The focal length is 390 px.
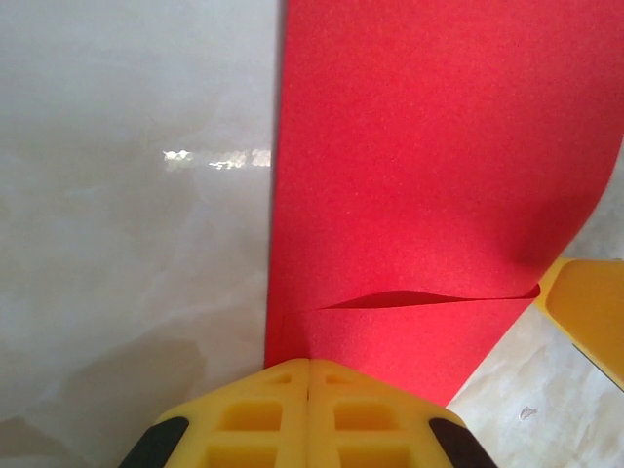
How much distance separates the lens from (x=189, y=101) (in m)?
0.067

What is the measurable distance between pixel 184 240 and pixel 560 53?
0.375ft

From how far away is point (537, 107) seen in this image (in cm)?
11.0

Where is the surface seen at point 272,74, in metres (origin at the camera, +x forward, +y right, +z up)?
(0.073, -0.006, 0.031)

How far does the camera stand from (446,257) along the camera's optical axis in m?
0.108

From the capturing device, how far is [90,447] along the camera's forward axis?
0.239 feet

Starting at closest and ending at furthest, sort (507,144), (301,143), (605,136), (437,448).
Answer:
1. (437,448)
2. (301,143)
3. (507,144)
4. (605,136)

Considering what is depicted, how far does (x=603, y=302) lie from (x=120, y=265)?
0.126 meters

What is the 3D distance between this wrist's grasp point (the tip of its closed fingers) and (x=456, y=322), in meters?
0.052

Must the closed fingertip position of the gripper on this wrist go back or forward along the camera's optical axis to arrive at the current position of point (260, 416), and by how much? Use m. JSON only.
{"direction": "back", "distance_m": 0.022}

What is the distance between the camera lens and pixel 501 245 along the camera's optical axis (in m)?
0.118

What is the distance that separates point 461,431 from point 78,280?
6.8 cm

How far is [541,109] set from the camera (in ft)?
0.363

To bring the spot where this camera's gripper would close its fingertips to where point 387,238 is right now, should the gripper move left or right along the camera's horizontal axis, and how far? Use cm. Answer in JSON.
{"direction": "right", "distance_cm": 2.0}

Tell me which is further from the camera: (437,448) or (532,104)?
(532,104)

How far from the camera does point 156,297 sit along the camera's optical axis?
0.072 m

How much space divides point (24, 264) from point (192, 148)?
33 mm

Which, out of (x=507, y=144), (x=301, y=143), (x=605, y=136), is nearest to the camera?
(x=301, y=143)

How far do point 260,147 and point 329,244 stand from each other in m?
0.027

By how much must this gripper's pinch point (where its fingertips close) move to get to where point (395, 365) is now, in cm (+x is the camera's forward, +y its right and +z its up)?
(1.5, 2.5, -0.2)

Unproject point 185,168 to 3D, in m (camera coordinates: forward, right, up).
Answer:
(0.070, -0.022, 0.013)

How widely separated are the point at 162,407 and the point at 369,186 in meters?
0.065

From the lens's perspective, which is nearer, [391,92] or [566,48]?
[391,92]

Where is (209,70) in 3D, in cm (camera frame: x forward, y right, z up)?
(6.8, -1.7, 2.9)

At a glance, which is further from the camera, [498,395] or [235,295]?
[498,395]

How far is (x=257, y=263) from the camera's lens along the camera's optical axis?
3.20 inches

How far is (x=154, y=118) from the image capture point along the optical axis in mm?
65
